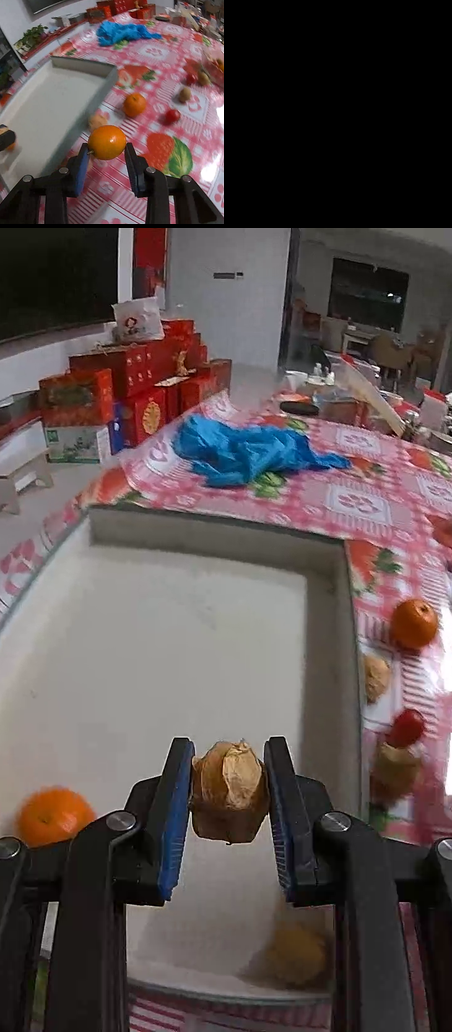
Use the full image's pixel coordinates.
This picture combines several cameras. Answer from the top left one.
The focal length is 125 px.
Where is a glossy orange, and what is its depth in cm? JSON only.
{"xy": [107, 142], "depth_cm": 10.4}
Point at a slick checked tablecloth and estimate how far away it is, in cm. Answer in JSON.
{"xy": [211, 135], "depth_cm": 15.0}
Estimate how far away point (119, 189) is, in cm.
14.3
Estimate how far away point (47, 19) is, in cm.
123.0
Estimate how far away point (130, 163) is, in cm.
9.3
